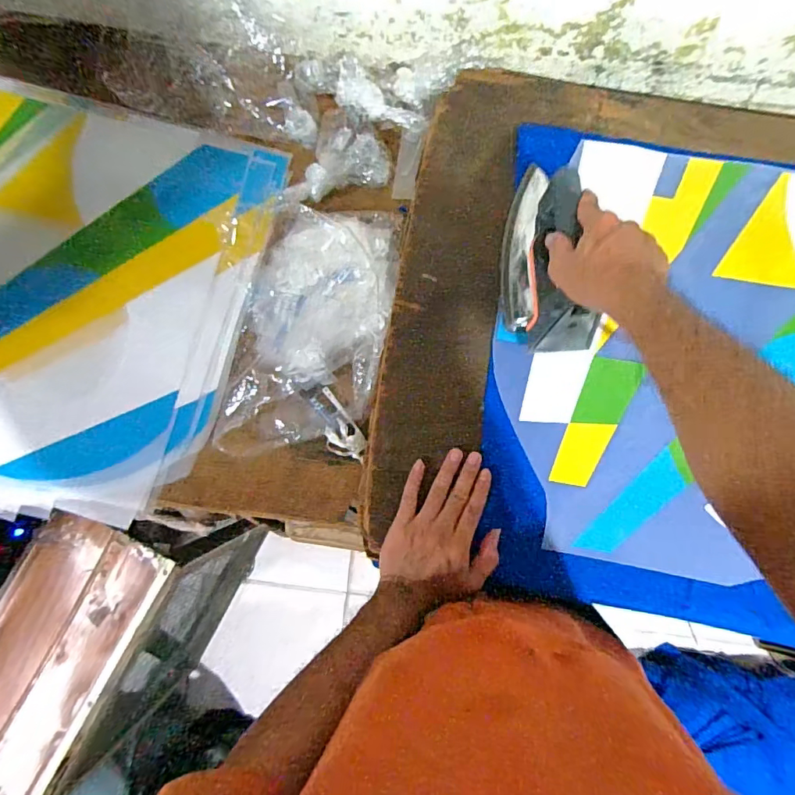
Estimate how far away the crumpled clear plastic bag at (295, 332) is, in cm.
57.2
